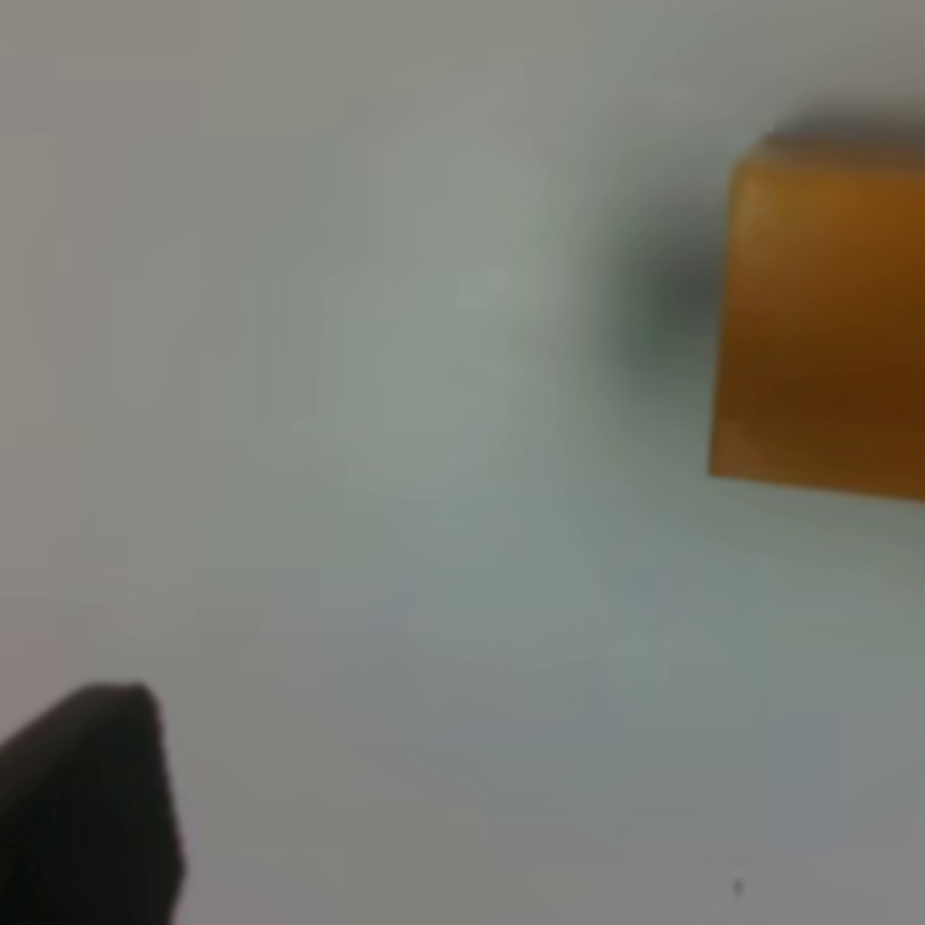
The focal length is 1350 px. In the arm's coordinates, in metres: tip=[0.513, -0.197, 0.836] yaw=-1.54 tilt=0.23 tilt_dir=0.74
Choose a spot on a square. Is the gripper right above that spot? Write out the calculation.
Square: pixel (892, 284)
Going straight down, the gripper lands at: (745, 459)
Gap right in the picture ≈ 0.020 m
Gap up in the picture ≈ 0.032 m
Picture right, in the arm's axes = (cos(yaw), sin(yaw)) = (cos(-1.54), sin(-1.54)) = (0.031, -1.000)
Picture up, in the arm's axes = (-sin(yaw), cos(yaw)) = (1.000, 0.031)
Move = gap right × picture right + gap up × picture up = 0.020 × (0.031, -1.000) + 0.032 × (1.000, 0.031) = (0.033, -0.019) m
Target = tip + move = (0.513, -0.197) + (0.033, -0.019) = (0.546, -0.216) m
Length of the move = √(0.033² + (-0.019)²) = 0.038 m
Lined up (within 0.02 m)? 0.038 ≥ 0.02, so no
